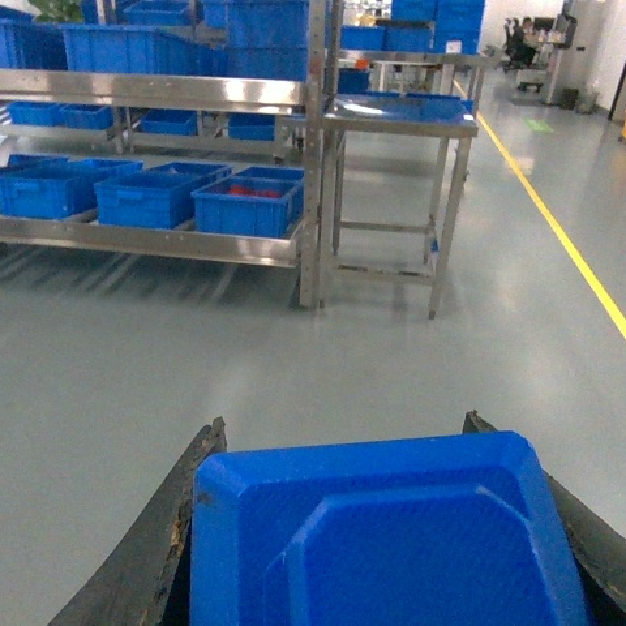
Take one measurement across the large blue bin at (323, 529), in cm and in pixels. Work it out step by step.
True size ≈ 4.7 cm
Edges: (193, 529), (564, 529)
Apparent size = 564 − 193 = 371 px
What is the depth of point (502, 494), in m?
0.06
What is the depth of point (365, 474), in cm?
6.3
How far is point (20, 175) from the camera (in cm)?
218.6
